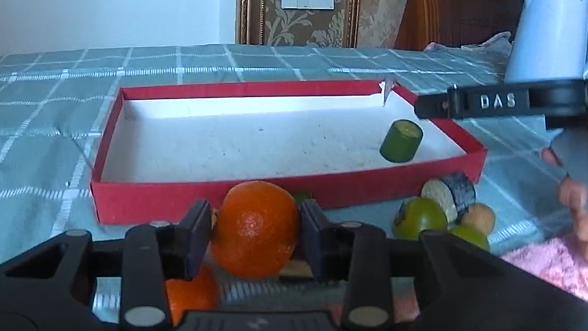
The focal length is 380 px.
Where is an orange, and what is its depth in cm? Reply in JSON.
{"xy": [254, 237], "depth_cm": 13.7}
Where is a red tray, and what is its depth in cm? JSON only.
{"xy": [180, 145], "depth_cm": 34.2}
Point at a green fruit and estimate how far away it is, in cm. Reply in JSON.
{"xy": [419, 214], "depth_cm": 21.8}
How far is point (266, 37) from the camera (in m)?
0.995
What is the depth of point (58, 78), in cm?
51.5
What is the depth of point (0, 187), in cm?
25.6
